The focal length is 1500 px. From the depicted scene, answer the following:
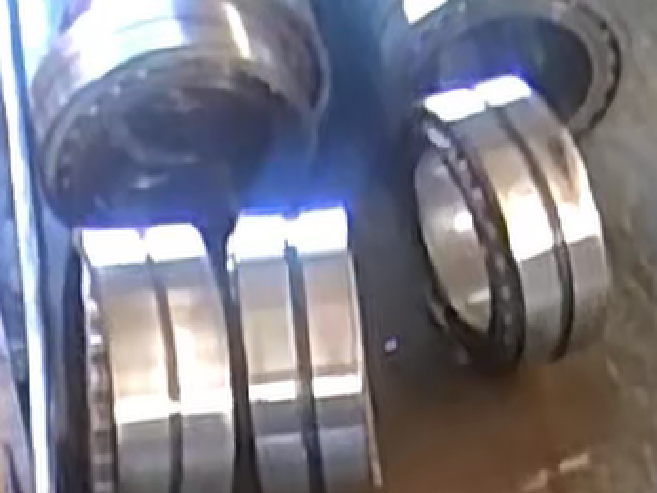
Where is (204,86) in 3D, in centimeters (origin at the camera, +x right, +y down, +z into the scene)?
(-7.1, -9.2, 88.9)

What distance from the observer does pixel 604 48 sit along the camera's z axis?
0.921 meters

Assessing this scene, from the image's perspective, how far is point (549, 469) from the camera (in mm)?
916

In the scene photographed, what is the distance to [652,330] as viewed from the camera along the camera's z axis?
895 mm

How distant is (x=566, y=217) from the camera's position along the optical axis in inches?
31.65

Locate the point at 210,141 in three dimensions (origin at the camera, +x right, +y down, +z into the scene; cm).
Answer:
(-7.2, -6.4, 94.5)

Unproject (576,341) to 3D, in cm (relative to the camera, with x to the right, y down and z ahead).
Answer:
(13.8, 5.3, 83.3)

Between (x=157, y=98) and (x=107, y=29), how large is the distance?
0.164ft

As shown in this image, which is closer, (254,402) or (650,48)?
(254,402)

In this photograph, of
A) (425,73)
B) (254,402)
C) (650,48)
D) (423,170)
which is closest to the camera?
(254,402)

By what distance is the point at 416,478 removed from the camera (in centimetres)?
91.8

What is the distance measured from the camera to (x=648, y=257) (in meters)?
0.916

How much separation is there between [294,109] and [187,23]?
87 millimetres

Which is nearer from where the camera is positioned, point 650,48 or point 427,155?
point 427,155

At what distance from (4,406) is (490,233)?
0.383 m

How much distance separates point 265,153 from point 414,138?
157mm

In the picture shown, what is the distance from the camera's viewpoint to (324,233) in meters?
0.769

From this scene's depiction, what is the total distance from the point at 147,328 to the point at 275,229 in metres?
0.085

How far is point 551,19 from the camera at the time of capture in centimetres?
89.6

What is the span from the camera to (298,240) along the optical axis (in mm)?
770

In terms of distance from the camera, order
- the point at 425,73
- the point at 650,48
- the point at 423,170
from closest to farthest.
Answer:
the point at 423,170, the point at 425,73, the point at 650,48

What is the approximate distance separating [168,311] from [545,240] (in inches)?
8.07
